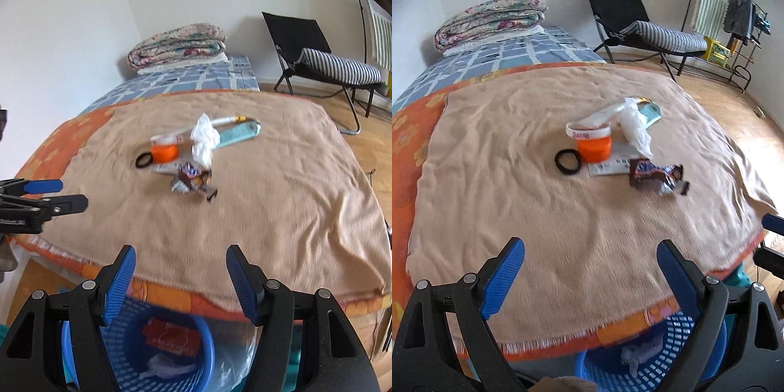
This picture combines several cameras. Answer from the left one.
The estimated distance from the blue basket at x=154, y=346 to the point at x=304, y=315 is forty-five centimetres.
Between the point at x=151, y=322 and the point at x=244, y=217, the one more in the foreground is the point at x=244, y=217.
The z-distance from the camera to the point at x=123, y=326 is thirty-four centimetres.
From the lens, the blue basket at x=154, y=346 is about thirty-four centimetres away.
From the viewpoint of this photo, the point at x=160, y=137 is thirty-one centimetres away.
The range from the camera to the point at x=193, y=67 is one hundred eight centimetres.
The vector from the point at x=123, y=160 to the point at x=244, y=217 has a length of twenty-six centimetres.
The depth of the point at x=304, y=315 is six centimetres.
